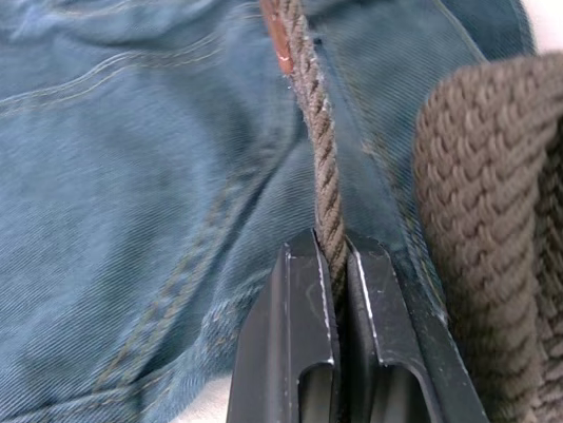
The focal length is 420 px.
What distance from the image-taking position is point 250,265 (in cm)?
11.4

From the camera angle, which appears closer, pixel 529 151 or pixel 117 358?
pixel 529 151

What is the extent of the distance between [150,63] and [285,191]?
9.4 centimetres

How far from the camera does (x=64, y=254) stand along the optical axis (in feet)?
0.417

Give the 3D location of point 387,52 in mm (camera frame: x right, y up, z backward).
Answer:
(40, 59, -154)

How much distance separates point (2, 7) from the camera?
212mm

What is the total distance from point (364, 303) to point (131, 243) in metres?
0.086

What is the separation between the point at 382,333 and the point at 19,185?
0.453 ft

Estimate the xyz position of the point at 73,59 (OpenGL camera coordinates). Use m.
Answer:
(-0.091, 0.067, -0.185)

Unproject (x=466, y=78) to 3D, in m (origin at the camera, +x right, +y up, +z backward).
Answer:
(0.037, 0.027, -0.083)

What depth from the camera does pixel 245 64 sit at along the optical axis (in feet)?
0.540

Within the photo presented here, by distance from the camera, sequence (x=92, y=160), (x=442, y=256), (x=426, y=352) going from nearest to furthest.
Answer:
1. (x=426, y=352)
2. (x=442, y=256)
3. (x=92, y=160)

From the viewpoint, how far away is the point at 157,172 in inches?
5.55

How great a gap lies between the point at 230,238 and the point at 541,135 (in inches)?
3.17

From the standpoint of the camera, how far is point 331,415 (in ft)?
0.201

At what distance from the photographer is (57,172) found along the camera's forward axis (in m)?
0.146

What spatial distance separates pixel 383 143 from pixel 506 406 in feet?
0.265

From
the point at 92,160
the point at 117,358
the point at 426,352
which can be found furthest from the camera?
the point at 92,160

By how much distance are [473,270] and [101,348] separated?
95 mm

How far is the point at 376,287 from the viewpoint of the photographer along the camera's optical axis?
0.068 meters

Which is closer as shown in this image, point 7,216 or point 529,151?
point 529,151

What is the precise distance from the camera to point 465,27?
0.509ft

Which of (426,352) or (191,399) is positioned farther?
(191,399)
